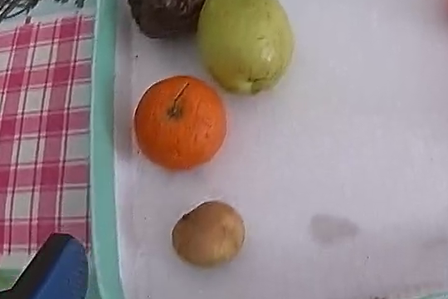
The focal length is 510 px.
The real width of the orange seen at (180, 113) is roughly 3.4 centimeters.
